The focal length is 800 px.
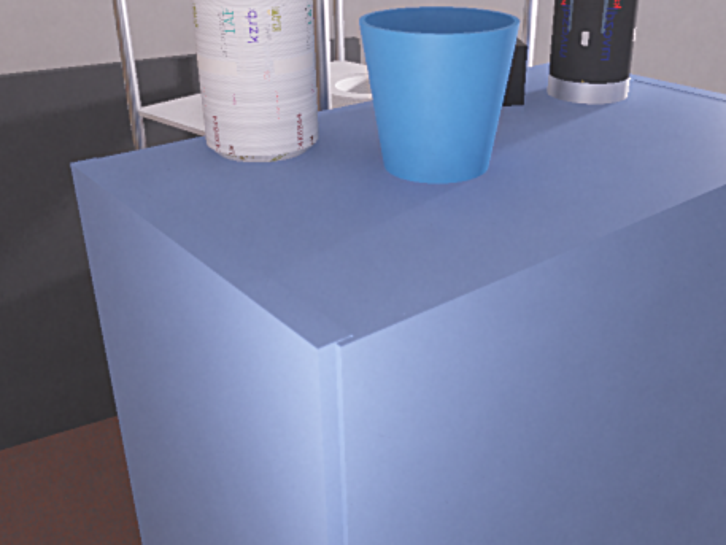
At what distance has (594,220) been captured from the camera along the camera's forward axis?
396 mm

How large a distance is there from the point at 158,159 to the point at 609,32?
32.7 centimetres

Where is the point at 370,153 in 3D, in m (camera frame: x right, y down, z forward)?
(0.005, -0.074, 0.493)

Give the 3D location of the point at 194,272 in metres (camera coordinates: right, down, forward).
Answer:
(-0.077, 0.000, 0.372)

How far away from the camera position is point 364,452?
12.88 inches

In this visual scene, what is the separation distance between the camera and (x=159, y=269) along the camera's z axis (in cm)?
41.0

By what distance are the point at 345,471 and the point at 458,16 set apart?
0.920 feet

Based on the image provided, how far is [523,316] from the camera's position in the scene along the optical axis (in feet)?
1.187

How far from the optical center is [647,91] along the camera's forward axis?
616 mm

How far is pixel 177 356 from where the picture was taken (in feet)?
1.402

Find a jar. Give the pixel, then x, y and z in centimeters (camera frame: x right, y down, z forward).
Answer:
(254, 35), at (-6.0, -13.1, 44.1)

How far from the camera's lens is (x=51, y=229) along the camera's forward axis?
1.171m

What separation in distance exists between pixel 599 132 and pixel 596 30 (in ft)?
0.293

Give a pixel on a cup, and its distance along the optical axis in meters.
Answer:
(437, 88), 0.411 meters

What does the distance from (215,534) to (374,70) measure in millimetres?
276

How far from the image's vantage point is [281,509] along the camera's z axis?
14.57 inches
